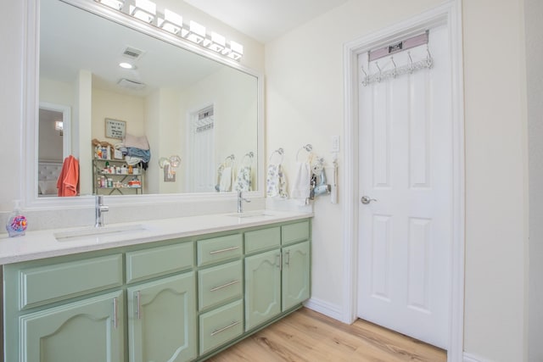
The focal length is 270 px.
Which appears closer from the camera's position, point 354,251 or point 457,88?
point 457,88

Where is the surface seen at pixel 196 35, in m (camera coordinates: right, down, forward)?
(-0.56, -1.09, 2.01)

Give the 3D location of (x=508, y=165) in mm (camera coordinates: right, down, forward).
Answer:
(1200, -77, 1365)

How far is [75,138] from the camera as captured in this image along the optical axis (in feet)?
5.05

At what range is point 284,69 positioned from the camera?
2.42m

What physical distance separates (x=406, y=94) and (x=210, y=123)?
4.78ft

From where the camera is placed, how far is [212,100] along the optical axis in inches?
87.1

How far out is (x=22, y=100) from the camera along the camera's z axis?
1341 mm

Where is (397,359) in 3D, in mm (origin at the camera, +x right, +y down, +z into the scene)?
(743, 1051, 1591)

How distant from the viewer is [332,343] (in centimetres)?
175

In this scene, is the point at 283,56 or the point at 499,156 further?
the point at 283,56

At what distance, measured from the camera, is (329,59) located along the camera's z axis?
6.90ft

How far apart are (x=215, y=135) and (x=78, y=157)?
96cm

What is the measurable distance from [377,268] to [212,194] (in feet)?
4.49

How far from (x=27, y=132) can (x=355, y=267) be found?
2170mm

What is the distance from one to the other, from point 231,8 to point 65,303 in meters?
2.12

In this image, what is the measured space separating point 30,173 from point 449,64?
2.36 m

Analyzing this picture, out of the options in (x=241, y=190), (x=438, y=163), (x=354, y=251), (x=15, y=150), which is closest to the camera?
(x=15, y=150)

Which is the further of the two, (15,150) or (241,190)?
(241,190)

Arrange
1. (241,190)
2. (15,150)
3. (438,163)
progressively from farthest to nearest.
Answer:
(241,190), (438,163), (15,150)

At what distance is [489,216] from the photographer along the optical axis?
142 cm

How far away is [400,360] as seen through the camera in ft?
5.16

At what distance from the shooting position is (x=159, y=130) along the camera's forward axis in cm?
191
